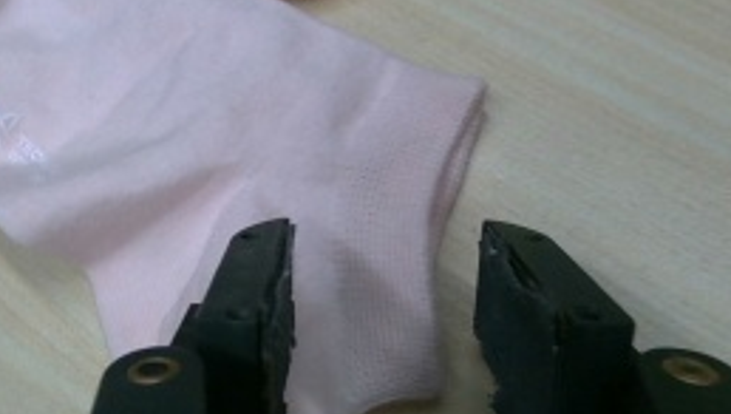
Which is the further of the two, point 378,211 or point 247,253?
point 378,211

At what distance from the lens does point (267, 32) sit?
0.430 ft

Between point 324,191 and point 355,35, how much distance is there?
47mm

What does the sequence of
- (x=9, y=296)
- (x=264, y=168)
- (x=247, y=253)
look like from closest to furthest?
(x=247, y=253) → (x=264, y=168) → (x=9, y=296)

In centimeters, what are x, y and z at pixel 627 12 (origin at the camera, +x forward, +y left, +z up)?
(13.6, -5.6, 4.1)

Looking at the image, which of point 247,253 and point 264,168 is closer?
point 247,253

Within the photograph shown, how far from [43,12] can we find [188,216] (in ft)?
0.240

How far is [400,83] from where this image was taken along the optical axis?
13.2 cm

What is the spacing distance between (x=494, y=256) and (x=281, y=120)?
0.156 feet

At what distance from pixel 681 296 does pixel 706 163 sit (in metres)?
0.027

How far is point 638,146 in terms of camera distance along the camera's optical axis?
0.125m

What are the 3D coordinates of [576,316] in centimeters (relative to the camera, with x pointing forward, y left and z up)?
(7.3, -2.5, -1.3)

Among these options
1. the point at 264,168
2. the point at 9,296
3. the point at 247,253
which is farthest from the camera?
the point at 9,296

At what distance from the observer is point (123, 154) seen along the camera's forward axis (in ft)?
0.414

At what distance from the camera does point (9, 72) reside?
14.1 centimetres

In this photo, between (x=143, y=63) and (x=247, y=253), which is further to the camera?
(x=143, y=63)

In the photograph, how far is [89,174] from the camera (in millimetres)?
131

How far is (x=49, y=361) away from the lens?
12.6 cm

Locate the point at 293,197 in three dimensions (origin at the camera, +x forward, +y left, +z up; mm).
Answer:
(111, 13, 2)

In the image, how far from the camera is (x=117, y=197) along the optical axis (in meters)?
0.124

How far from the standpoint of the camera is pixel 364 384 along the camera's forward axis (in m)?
0.114

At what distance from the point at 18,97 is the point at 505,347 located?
12.2 cm
